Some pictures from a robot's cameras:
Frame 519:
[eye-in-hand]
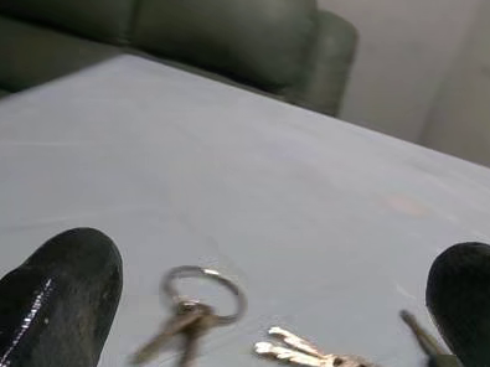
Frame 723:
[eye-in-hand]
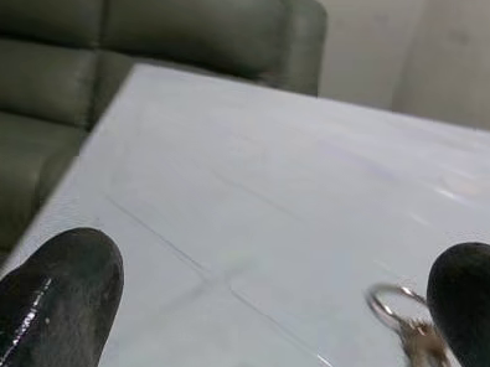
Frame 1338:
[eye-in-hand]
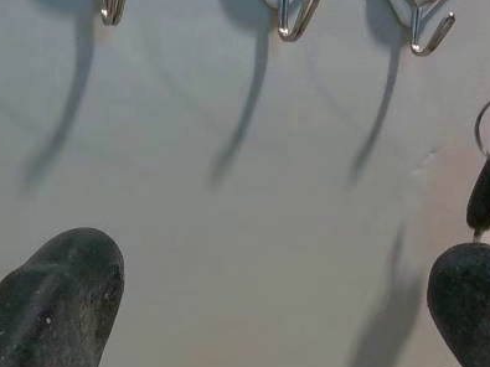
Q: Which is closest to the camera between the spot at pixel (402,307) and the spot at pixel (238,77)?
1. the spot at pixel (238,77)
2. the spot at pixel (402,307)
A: 1.
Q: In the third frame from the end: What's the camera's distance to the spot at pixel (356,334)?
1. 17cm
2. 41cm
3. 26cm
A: 3.
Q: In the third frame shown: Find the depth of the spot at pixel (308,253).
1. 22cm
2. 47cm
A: 1.
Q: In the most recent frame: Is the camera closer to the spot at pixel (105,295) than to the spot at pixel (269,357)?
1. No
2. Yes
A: 2.
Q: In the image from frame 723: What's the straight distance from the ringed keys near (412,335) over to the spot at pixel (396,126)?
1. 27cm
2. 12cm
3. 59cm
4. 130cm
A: 3.
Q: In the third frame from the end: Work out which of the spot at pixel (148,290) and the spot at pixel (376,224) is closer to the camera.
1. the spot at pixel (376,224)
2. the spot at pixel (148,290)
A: 2.
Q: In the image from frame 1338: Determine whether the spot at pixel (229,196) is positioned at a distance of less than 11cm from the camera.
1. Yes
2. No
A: 2.
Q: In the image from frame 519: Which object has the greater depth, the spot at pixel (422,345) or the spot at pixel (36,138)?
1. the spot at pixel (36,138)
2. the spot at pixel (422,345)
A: 1.
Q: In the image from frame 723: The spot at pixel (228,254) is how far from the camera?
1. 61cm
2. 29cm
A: 2.
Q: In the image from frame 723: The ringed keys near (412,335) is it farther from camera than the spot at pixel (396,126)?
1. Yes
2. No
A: 2.
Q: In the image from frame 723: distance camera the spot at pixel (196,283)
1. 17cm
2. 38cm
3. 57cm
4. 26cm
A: 4.
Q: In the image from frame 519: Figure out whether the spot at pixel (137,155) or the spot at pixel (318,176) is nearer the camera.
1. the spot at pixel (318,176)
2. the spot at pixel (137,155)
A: 2.
